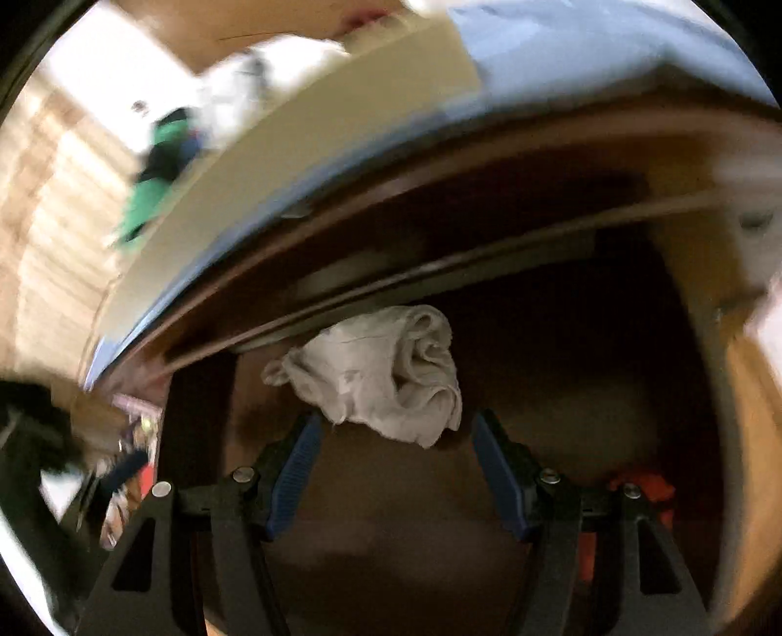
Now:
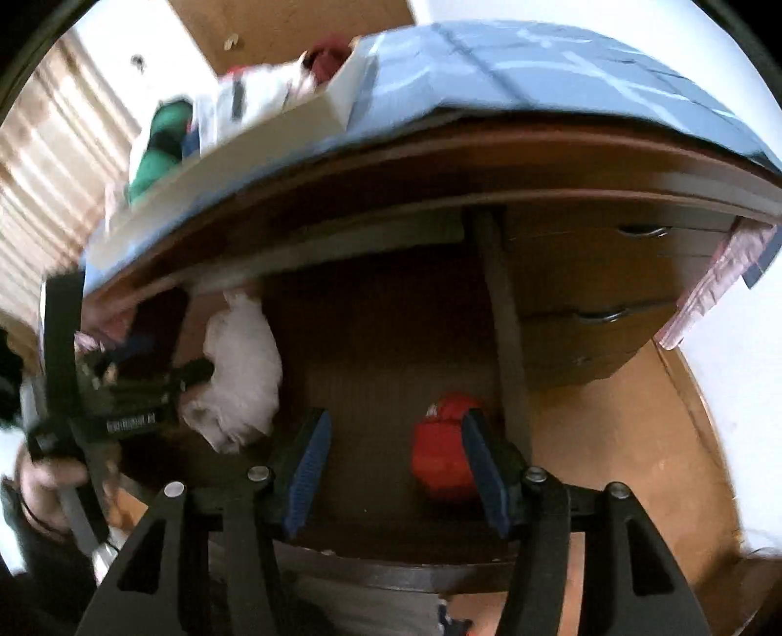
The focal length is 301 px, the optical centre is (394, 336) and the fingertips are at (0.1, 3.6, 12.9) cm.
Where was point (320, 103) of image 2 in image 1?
[435, 38]
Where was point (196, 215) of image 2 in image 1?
[221, 260]
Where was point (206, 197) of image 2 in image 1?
[231, 232]
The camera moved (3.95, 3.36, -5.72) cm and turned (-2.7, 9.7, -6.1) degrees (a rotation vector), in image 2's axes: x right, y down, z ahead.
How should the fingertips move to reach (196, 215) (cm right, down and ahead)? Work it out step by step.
Match in image 1: (221, 260)
Lens distortion: too large to triangulate
Depth ≈ 14.9 cm
Right of the camera ≈ -12.5 cm
Down from the camera ≈ -7.6 cm
Offset = (right, down, depth) - fingertips = (-12.5, -7.6, 14.9) - (0.1, 3.6, 12.9) = (-12.6, -11.2, 2.0) cm
Between the fingers? no
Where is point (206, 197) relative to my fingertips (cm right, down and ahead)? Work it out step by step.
Match in image 1: (231, 232)
Lens distortion: too large to triangulate
Depth ≈ 15.2 cm
Right of the camera ≈ -12.1 cm
Down from the camera ≈ -9.0 cm
Offset = (right, down, depth) - fingertips = (-12.1, -9.0, 15.2) - (0.1, 3.6, 12.9) = (-12.2, -12.6, 2.3) cm
Between the fingers? no
